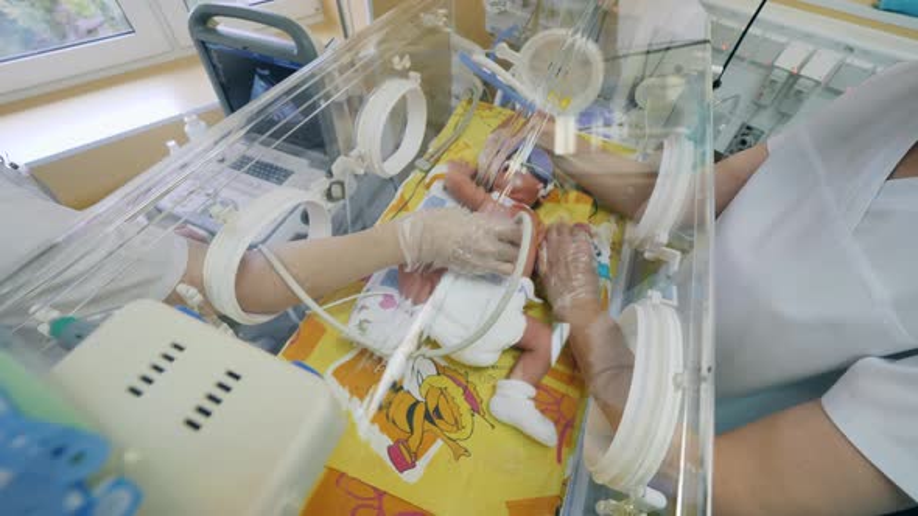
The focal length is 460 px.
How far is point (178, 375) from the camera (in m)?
0.291
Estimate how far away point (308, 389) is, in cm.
29.1
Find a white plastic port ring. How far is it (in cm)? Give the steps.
Position in the image: (643, 401)
Edges: (623, 491), (665, 302)
Span in the image = sqrt((665 - 623)^2 + (491 - 302)^2) = 194 px
Real span: about 18.5 cm
Distance = focal length * real span / span in the image = 460 * 18.5 / 194 = 43.9 cm
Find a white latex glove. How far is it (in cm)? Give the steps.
Position in the image: (459, 241)
Edges: (399, 237), (518, 246)
Span in the image = sqrt((518 - 399)^2 + (246 - 237)^2) = 119 px
Real span: about 17.5 cm
Distance = focal length * real span / span in the image = 460 * 17.5 / 119 = 67.6 cm
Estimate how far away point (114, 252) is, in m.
0.442
